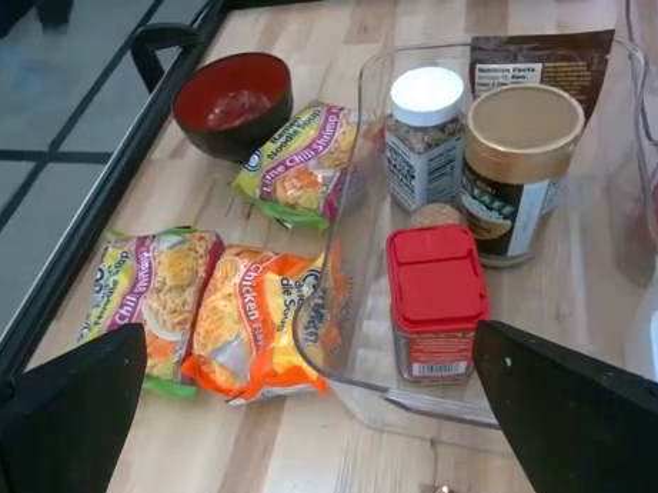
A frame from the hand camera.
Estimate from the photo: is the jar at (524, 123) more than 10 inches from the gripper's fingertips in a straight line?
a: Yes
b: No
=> b
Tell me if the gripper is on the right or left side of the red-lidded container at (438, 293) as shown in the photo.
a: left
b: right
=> a
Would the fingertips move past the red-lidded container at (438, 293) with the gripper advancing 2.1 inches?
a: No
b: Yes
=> a
